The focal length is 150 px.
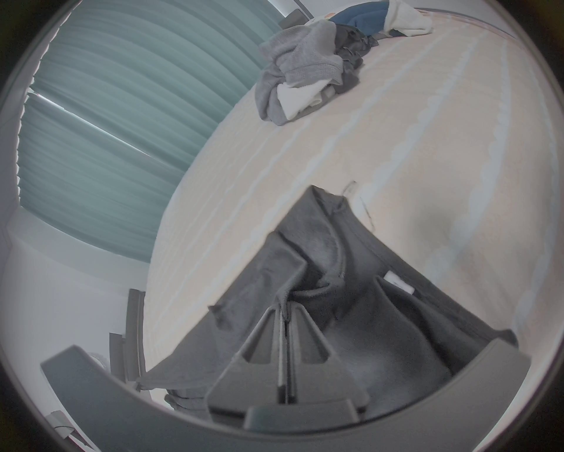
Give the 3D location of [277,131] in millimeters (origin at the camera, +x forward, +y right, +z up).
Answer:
(256, -7, 176)

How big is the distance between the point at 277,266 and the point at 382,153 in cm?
14.5

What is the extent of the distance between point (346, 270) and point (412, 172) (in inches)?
3.81

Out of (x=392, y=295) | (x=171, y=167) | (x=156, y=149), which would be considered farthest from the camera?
(x=171, y=167)

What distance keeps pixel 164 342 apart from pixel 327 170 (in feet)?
1.977

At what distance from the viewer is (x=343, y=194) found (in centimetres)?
13.3

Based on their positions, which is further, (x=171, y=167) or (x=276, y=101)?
(x=171, y=167)

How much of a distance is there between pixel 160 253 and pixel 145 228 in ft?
4.530

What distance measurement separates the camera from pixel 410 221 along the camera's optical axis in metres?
0.090

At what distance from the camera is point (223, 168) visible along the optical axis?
0.385 metres

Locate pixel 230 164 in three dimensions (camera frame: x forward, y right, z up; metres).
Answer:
(0.352, -0.127, 0.152)

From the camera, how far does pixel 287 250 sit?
135 mm

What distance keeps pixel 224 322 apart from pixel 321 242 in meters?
0.148

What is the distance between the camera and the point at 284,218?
0.158 metres

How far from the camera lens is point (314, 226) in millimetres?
127

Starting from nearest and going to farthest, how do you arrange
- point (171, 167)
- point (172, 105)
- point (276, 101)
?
point (276, 101) < point (172, 105) < point (171, 167)

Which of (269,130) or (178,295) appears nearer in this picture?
(269,130)

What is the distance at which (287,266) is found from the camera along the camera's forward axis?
0.130 meters

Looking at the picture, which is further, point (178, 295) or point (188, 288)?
point (178, 295)

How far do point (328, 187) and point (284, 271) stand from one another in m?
0.092

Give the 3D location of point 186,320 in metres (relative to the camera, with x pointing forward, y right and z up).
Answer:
(0.251, -0.196, -0.194)

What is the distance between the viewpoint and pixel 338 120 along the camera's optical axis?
168 millimetres

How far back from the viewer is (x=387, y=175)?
0.363 feet
